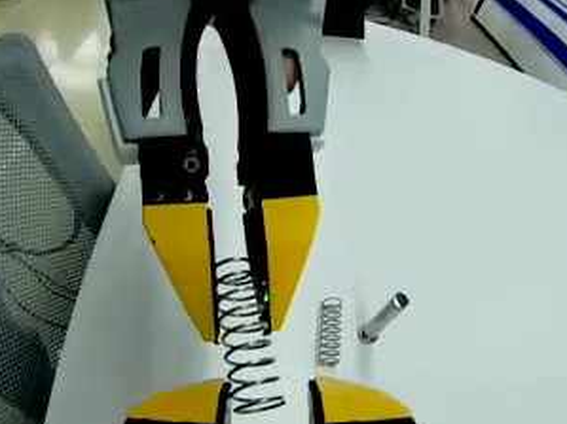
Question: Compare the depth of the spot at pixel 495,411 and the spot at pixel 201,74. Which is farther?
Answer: spot at pixel 201,74

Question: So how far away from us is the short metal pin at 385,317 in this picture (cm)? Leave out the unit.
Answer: 26.2

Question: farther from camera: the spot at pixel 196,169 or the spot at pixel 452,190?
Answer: spot at pixel 452,190

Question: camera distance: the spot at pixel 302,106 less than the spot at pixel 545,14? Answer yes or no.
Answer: Yes

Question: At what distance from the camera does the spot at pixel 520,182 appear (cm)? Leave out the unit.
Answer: 47.9

